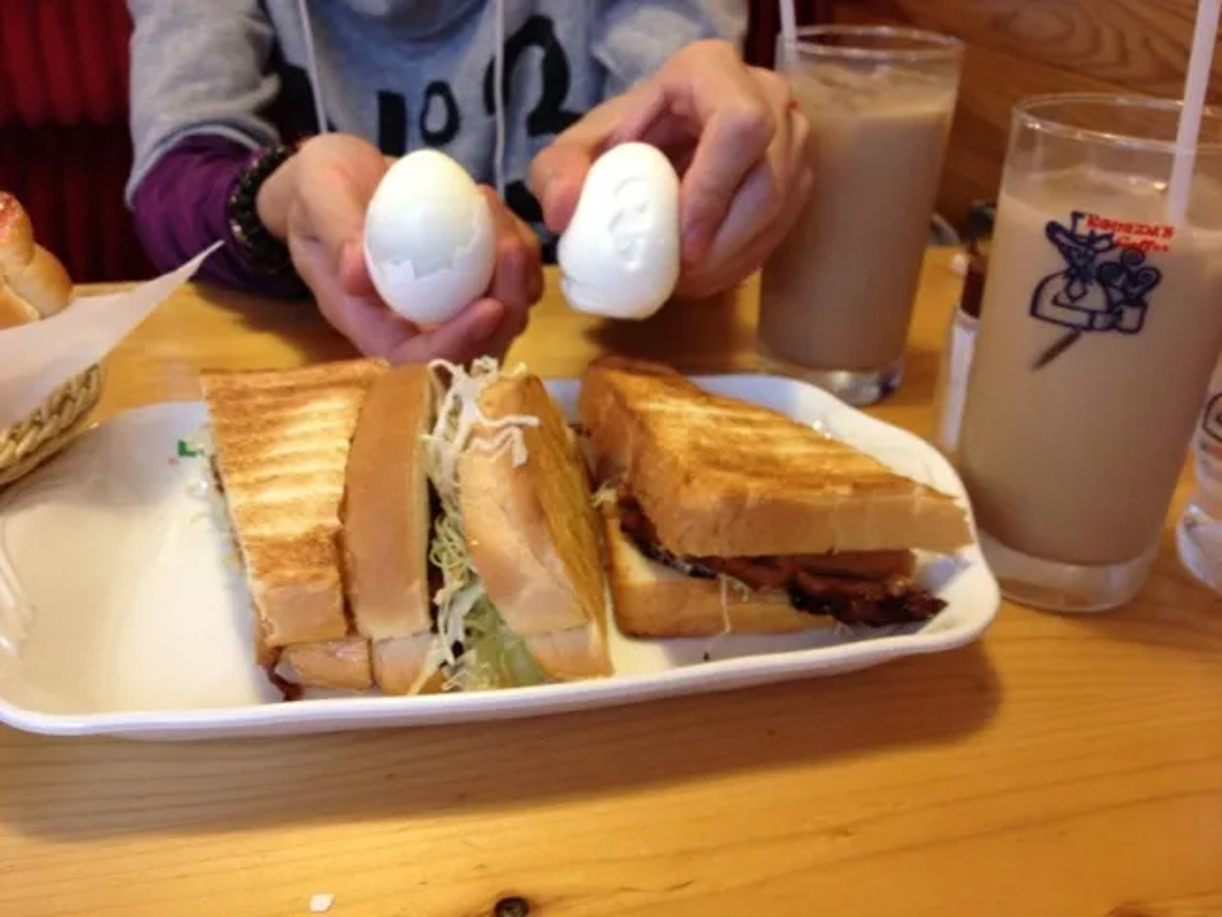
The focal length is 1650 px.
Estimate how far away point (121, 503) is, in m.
0.532
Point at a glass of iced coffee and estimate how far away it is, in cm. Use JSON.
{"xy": [858, 205], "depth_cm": 60.6}
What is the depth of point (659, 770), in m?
0.446
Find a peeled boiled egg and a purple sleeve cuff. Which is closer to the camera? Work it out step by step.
Peeled boiled egg: at (623, 235), depth ≈ 53.5 cm
Purple sleeve cuff: at (201, 214), depth ≈ 68.6 cm
Depths: 53.5 < 68.6
Closer to the camera: peeled boiled egg
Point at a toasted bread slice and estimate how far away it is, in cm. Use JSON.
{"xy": [749, 472], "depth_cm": 49.2}
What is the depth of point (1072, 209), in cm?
47.6
